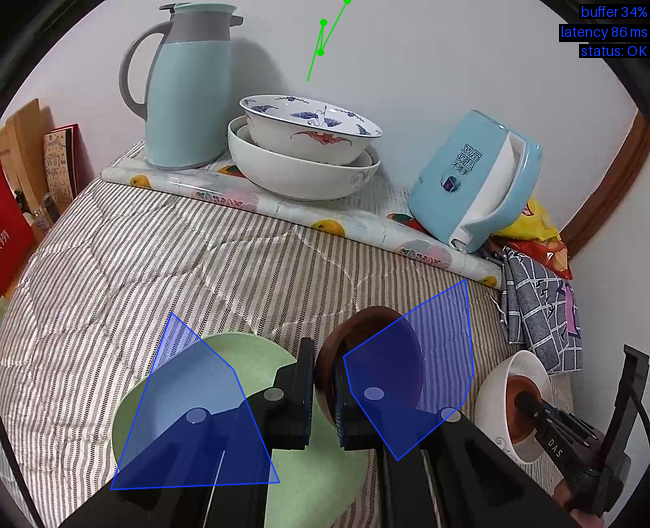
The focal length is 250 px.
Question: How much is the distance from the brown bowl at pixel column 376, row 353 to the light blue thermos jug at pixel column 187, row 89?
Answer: roughly 332 millimetres

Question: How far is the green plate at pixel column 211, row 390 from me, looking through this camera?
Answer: roughly 144 millimetres

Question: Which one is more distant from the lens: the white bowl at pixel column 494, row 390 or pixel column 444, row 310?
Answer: pixel column 444, row 310

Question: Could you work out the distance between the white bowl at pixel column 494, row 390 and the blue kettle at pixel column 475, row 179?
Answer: roughly 245 millimetres

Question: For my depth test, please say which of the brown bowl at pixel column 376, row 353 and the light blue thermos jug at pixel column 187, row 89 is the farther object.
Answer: the light blue thermos jug

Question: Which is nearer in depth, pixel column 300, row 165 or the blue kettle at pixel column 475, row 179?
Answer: pixel column 300, row 165

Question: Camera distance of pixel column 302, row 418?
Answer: roughly 68 millimetres

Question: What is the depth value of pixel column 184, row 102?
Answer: roughly 208 millimetres

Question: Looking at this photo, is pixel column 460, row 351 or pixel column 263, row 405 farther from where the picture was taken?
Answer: pixel column 460, row 351

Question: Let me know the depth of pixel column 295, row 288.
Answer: roughly 230 millimetres

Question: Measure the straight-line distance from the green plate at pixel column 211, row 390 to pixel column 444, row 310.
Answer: roughly 254 millimetres

